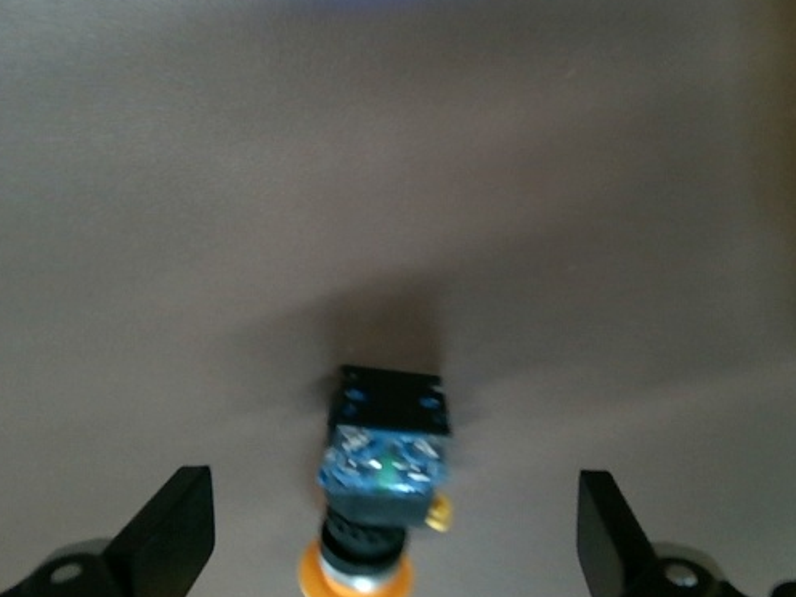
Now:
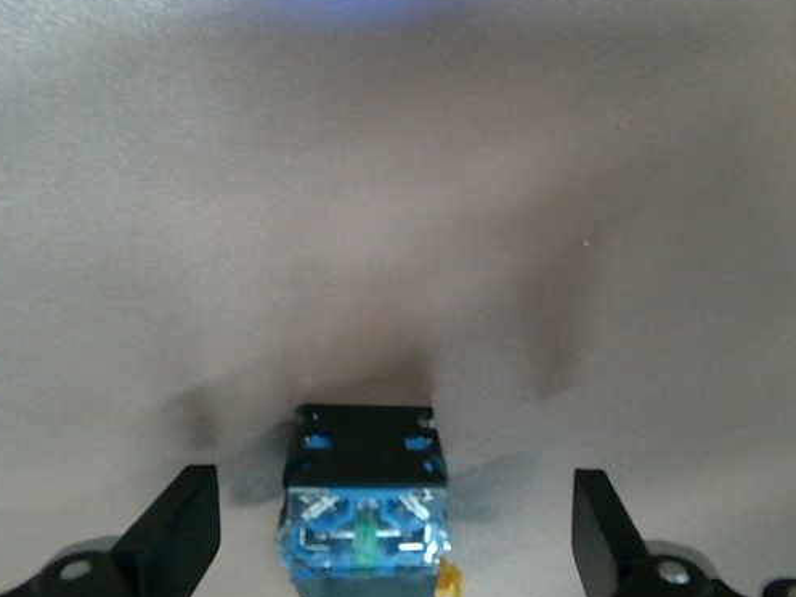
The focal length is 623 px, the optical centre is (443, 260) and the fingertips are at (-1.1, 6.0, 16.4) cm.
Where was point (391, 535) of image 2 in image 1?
[407, 468]
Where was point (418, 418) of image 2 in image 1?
[429, 383]
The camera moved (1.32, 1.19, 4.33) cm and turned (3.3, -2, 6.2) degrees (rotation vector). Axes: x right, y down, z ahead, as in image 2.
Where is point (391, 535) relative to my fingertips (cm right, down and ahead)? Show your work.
Match in image 1: (407, 468)
Lens distortion: small
Corrected for the turn = (407, 468) rotated by (-3.3, 2, -6.2) degrees = (453, 510)
Disparity in x = 453 - 391 = 62 px
Pixels from centre = 453 - 443 = 10 px
Depth = (focal length * move right - pixels from centre * move ahead) / disparity = (623 * 1.32 - 10 * 4.33) / 62 = (822.36 - 43.3) / 62 = 779.06 / 62 = 12.6 cm
Right of the camera = (x - centre x) * depth / focal length = (391 - 443) * 12.6 / 623 = -1.1 cm
Down from the camera = (y - centre y) * depth / focal length = (535 - 260) * 12.6 / 623 = 5.6 cm
From the fingertips = (right, down, depth) - fingertips = (-1.1, 5.6, 12.6) - (-1.1, 6.0, 16.4) = (0.0, -0.4, -3.8) cm
Between the fingers? maybe
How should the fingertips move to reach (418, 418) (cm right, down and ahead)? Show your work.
Match in image 1: (429, 383)
Lens distortion: small
Corrected for the turn = (429, 383) rotated by (-3.3, 2, -6.2) degrees = (466, 420)
Disparity in x = 466 - 418 = 48 px
Pixels from centre = 466 - 443 = 23 px
Depth = (focal length * move right - pixels from centre * move ahead) / disparity = (623 * 1.32 - 23 * 4.33) / 48 = (822.36 - 99.59) / 48 = 722.77 / 48 = 15.1 cm
Right of the camera = (x - centre x) * depth / focal length = (418 - 443) * 15.1 / 623 = -0.6 cm
Down from the camera = (y - centre y) * depth / focal length = (418 - 260) * 15.1 / 623 = 3.8 cm
From the fingertips = (right, down, depth) - fingertips = (-0.6, 3.8, 15.1) - (-1.1, 6.0, 16.4) = (0.5, -2.2, -1.3) cm
Between the fingers? no
